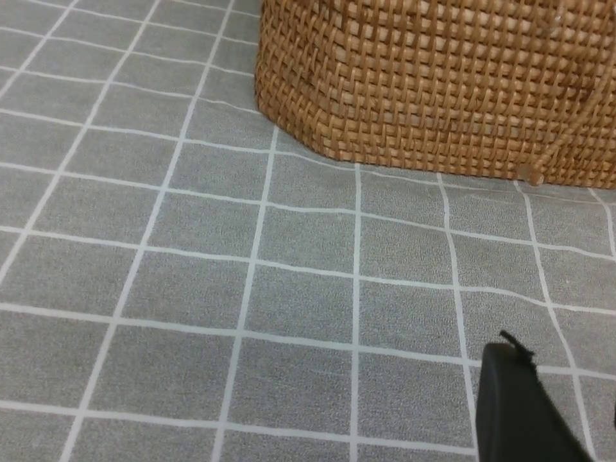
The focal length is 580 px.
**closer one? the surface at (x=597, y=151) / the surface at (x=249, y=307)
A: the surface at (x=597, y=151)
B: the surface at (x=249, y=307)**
B

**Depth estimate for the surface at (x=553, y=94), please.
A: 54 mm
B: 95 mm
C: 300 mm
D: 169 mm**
C

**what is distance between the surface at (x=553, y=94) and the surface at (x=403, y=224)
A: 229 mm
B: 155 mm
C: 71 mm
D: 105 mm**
D

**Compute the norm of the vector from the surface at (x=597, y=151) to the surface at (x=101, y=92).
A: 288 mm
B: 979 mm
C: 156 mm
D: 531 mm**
A

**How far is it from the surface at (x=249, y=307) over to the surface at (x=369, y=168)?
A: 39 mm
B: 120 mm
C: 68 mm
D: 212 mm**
B

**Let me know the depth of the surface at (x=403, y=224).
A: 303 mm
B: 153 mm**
A

